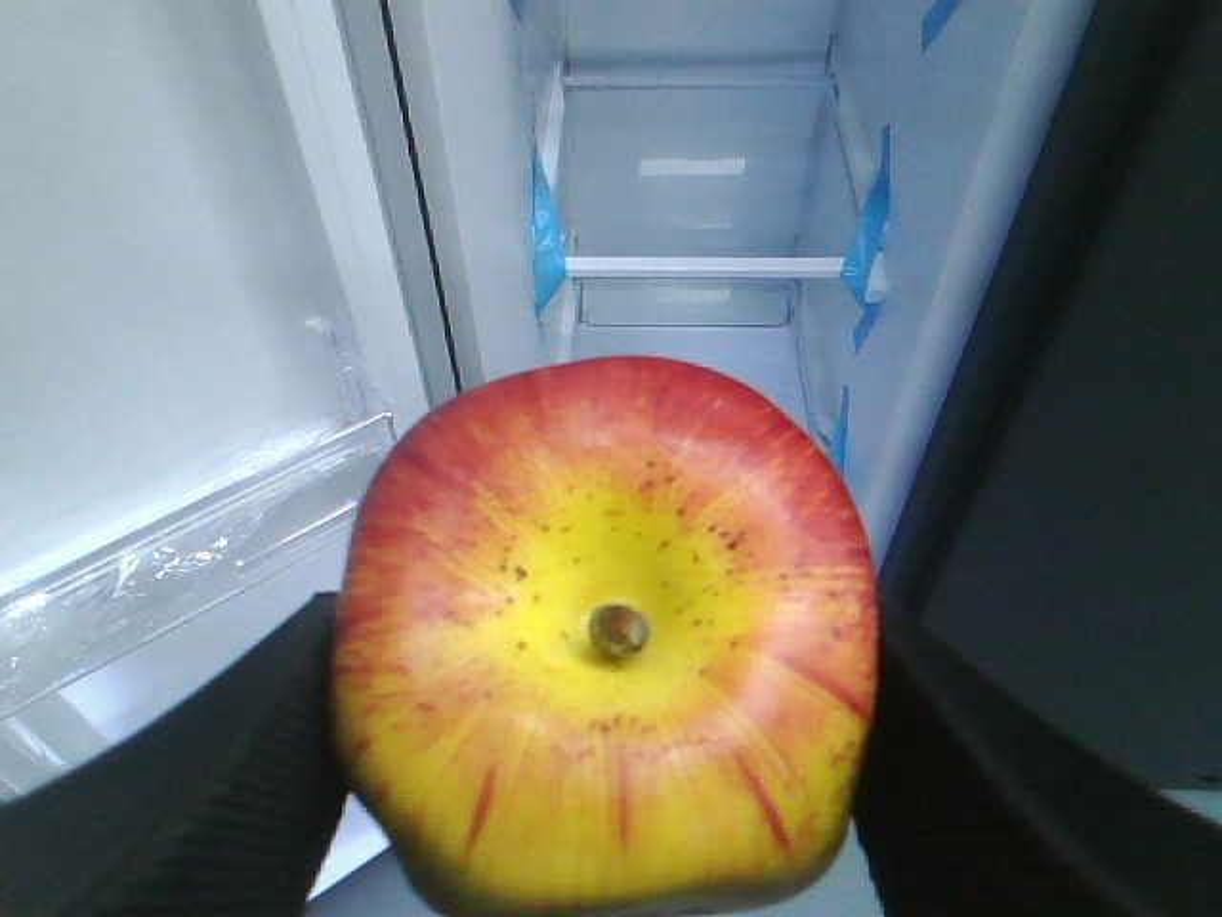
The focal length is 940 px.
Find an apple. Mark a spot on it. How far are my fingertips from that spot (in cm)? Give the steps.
Where the fingertips would meet: at (609, 663), depth ≈ 12.0 cm
Apple: at (608, 631), depth ≈ 9.4 cm
Forward = object depth - fingertip depth = 9.4 - 12.0 = -2.6 cm
Right of the fingertips ≈ 0.0 cm
Down from the fingertips ≈ -1.0 cm
Straight-line distance = √(forward² + right² + down²) = √((-2.6)² + 0.0² + (-1.0)²) = 2.8 cm
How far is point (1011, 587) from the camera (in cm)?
77.2
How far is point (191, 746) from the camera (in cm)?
8.1
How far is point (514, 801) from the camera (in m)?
0.08
